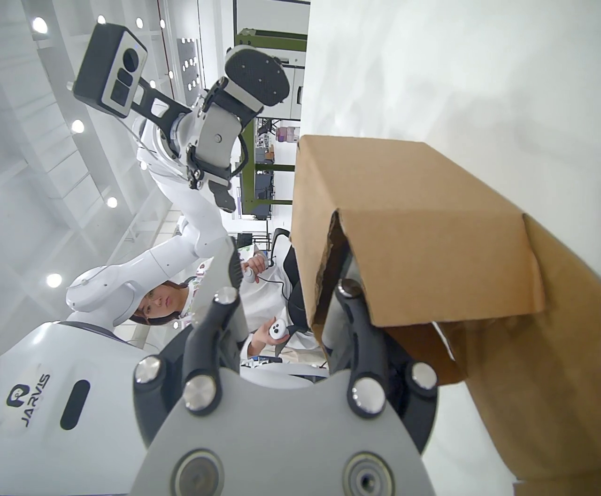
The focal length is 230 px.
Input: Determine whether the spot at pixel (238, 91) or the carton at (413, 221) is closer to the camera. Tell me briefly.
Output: Closer: the carton at (413, 221)
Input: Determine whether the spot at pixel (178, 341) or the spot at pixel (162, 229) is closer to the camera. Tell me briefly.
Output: Closer: the spot at pixel (178, 341)
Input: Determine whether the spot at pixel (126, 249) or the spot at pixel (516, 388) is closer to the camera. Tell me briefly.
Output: Closer: the spot at pixel (516, 388)
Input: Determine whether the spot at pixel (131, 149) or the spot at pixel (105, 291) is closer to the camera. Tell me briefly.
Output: Closer: the spot at pixel (105, 291)
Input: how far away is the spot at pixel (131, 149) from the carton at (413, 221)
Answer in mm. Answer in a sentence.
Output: I get 6141 mm.
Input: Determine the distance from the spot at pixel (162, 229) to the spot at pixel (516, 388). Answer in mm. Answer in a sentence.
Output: My estimate is 6193 mm.
